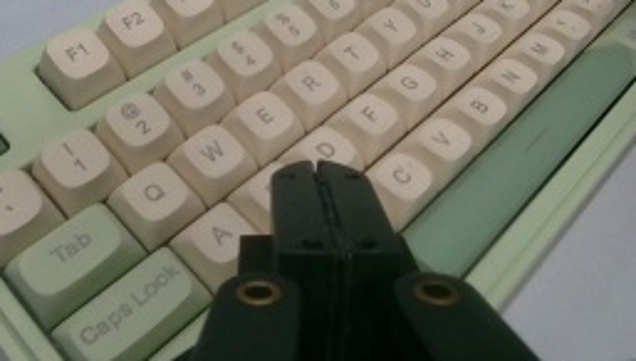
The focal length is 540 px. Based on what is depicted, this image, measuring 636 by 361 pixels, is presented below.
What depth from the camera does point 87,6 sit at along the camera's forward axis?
201mm

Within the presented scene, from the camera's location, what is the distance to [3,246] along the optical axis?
4.46 inches

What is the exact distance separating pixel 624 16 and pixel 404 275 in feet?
0.589

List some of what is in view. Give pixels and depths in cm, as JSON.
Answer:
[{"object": "keys", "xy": [266, 119], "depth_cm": 14.6}]

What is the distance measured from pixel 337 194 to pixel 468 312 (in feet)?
0.093

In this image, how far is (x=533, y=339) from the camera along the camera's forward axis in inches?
6.25

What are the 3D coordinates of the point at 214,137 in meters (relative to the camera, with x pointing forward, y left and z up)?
(0.140, 0.028, 0.011)

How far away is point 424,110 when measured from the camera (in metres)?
0.163

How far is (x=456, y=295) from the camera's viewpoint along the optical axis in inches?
2.86

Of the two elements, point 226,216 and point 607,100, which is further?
point 607,100

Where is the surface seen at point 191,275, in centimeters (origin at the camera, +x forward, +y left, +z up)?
(12.1, 2.9, -2.2)

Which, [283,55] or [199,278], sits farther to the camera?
[283,55]

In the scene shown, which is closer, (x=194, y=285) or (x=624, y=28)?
(x=194, y=285)

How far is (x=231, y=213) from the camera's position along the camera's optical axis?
0.426 ft

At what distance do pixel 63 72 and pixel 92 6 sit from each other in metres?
0.081

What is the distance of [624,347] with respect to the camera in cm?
16.3

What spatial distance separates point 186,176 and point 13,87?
5.6cm

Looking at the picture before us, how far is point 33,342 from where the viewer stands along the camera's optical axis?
10.9cm
